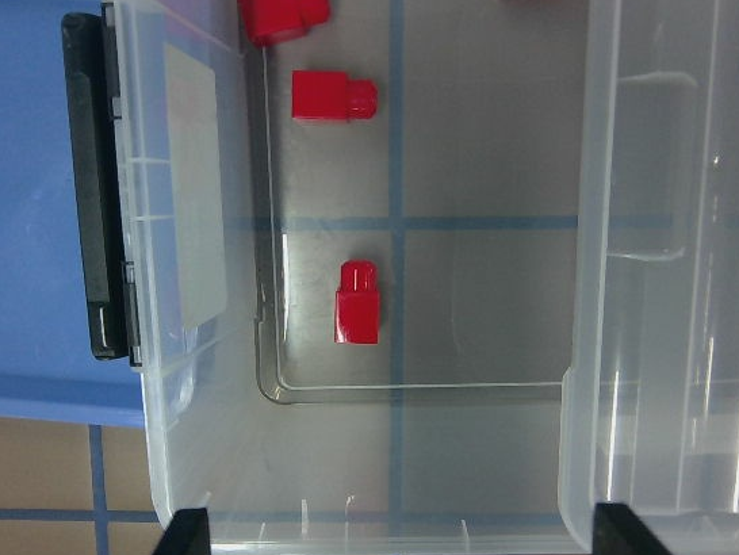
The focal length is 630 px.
what is distance of point (149,504) to the camera
Approx. 19.8 inches
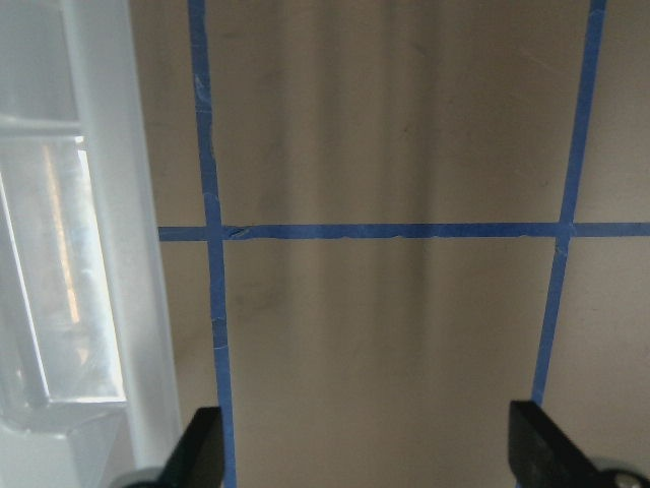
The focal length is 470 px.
what is distance of point (408,278) to the camera
Approx. 12.9 inches
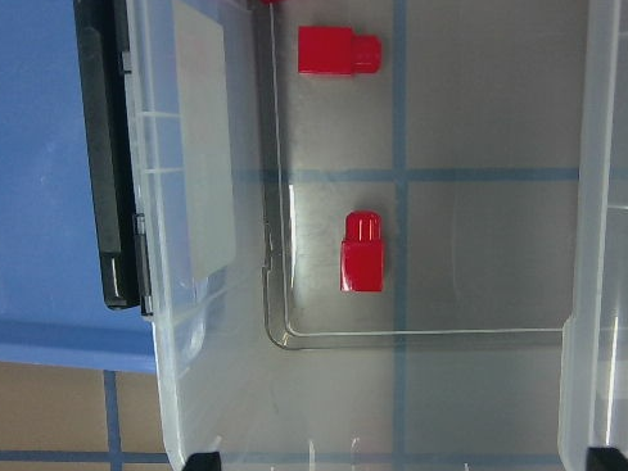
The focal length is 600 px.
what is distance of point (127,376) to the camera
Approx. 19.9 inches
